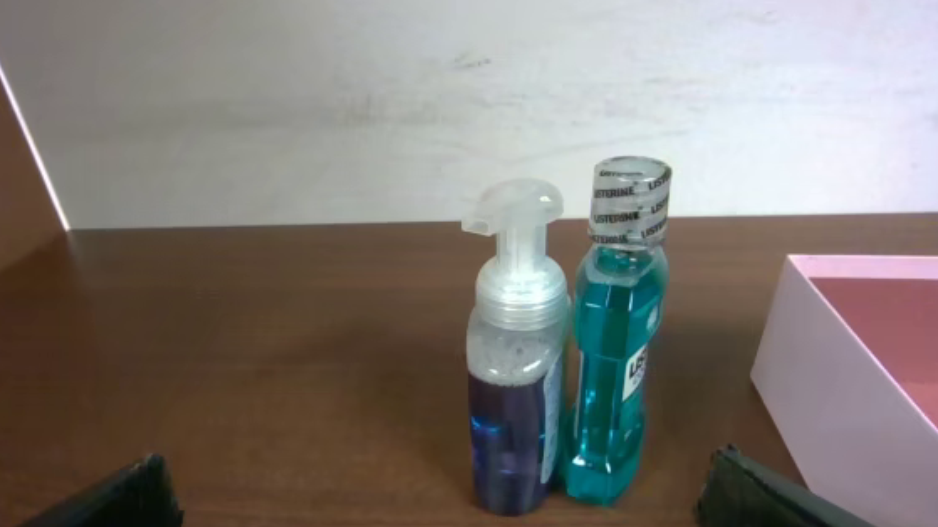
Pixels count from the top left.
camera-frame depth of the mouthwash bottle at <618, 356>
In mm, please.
241
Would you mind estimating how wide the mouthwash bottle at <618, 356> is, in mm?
35
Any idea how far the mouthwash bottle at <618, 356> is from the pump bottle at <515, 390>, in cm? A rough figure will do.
5
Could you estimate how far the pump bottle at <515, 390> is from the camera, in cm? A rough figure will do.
24
